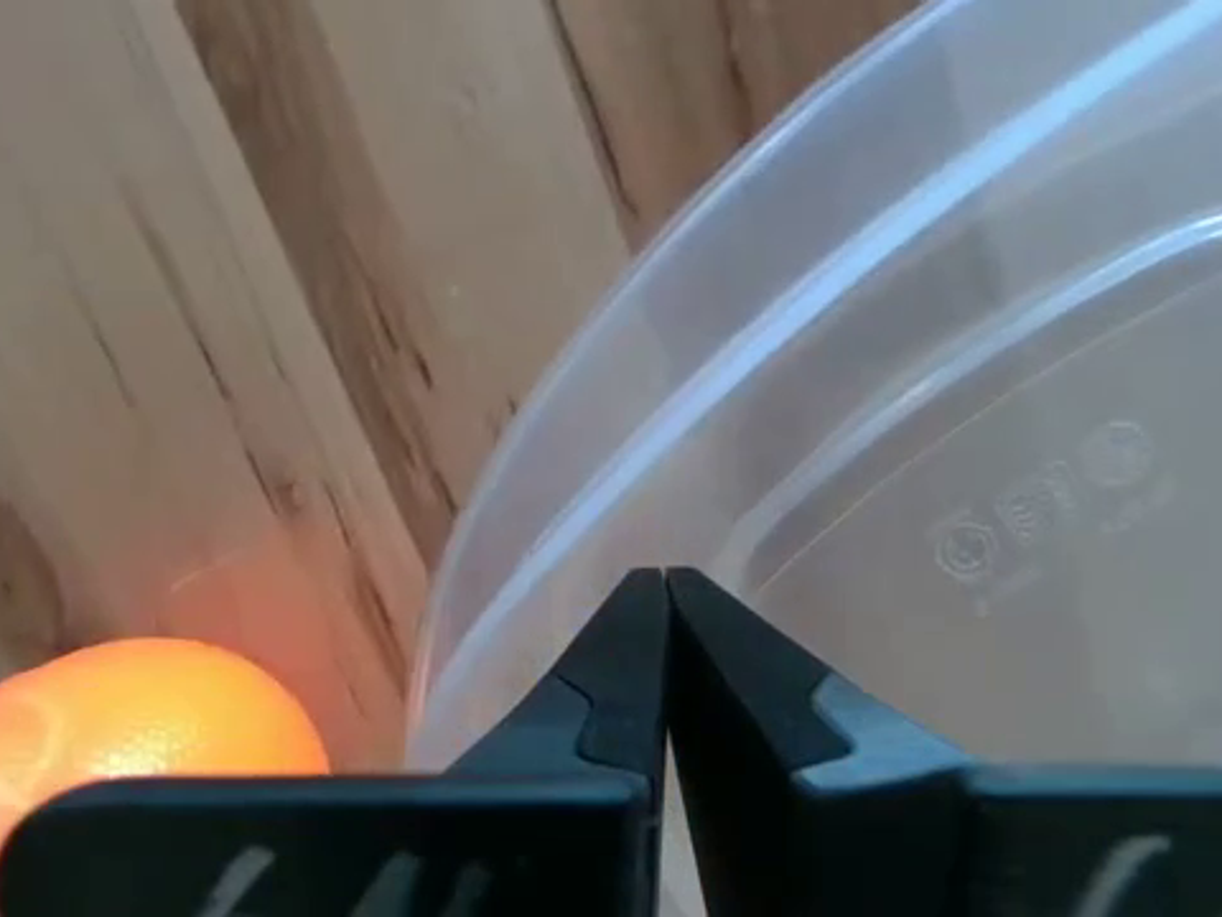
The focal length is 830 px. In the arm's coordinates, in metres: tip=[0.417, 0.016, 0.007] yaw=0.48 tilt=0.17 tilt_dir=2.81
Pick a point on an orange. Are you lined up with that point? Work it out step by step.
Orange: pixel (95, 750)
Going straight down, the gripper lands at: (667, 569)
Offset right in the image: about -0.064 m
Offset up in the image: about -0.011 m
Image right, in the arm's axes = (cos(yaw), sin(yaw)) = (cos(0.48), sin(0.48)) = (0.887, 0.462)
Image up, in the arm's axes = (-sin(yaw), cos(yaw)) = (-0.462, 0.887)
Move = offset right * image right + offset up * image up = -0.064 * (0.887, 0.462) + (-0.011) * (-0.462, 0.887) = (-0.052, -0.039) m
New position = tip + move = (0.417, 0.016) + (-0.052, -0.039) = (0.365, -0.023) m
Length of the move = sqrt((-0.052)^2 + (-0.039)^2) = 0.065 m
Lined up (within 0.02 m)? 0.065 >= 0.02, so no
